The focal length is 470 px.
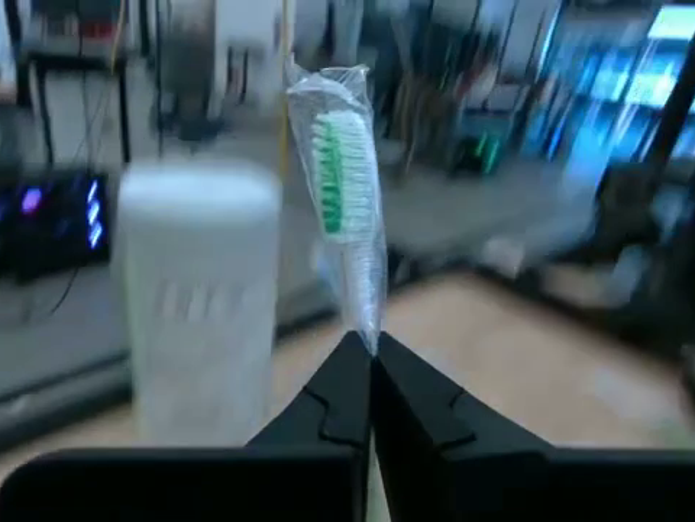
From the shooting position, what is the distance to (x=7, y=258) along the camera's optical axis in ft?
6.652

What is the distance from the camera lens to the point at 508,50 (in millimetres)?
4697

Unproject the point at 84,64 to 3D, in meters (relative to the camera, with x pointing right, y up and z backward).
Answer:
(-1.516, 1.131, -2.607)

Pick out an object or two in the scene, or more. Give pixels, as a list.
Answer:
- clear-wrapped toothbrush (339, 174)

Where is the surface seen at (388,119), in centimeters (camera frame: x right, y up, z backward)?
(41.5, 144.9, -486.1)

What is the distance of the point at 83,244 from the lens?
223.6cm

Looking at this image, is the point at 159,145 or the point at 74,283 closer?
the point at 74,283

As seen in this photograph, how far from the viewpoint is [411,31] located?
4.511m

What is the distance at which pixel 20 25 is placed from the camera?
9.514ft

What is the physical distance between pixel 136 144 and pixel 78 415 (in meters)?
3.379

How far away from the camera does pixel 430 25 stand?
177.11 inches

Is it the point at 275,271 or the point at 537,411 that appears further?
the point at 537,411

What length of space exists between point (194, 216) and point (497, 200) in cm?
442.5

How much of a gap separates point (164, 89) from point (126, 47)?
0.637 meters

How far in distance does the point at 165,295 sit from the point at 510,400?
1.225ft

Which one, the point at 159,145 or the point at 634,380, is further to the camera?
the point at 159,145

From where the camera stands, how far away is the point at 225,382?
0.319 meters

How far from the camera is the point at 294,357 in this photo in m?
0.506
